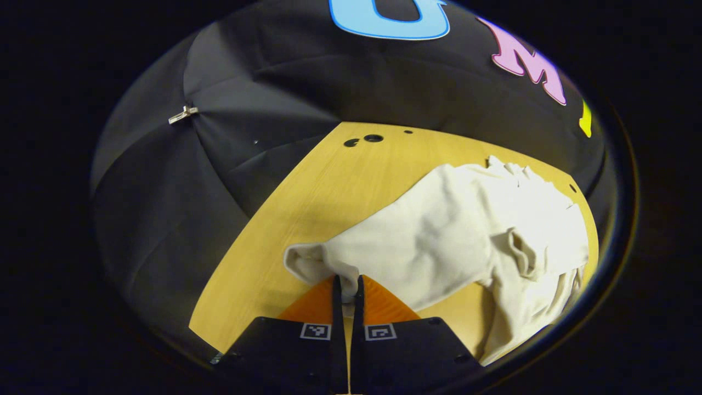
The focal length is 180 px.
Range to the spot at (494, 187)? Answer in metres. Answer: Somewhere near 0.259 metres.
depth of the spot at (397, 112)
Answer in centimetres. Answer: Close to 46.5 centimetres.
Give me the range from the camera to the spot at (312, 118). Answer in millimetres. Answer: The camera is 518 millimetres from the spot at (312, 118).
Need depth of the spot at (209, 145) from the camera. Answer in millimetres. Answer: The depth is 391 millimetres.
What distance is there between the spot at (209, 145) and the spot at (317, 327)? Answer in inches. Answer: They're about 23.6 inches apart.
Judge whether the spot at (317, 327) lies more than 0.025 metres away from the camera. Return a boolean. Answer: True
